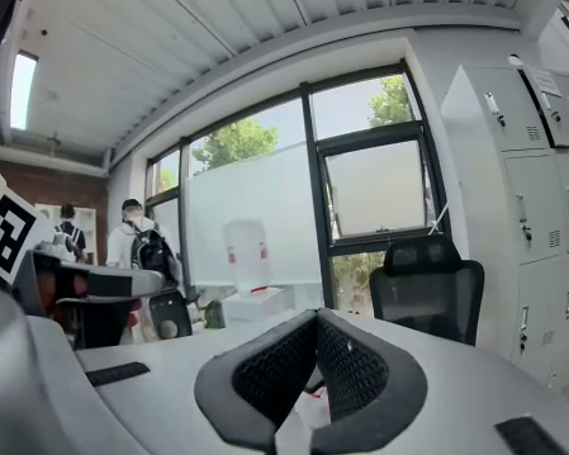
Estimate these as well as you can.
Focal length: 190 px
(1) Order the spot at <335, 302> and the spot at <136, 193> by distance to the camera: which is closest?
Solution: Should be the spot at <335, 302>.
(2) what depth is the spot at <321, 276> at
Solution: Roughly 1.41 metres.
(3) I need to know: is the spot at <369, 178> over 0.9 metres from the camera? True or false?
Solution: True
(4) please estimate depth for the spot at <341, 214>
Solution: Roughly 1.54 metres.
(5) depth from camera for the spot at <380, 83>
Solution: Roughly 1.26 metres.
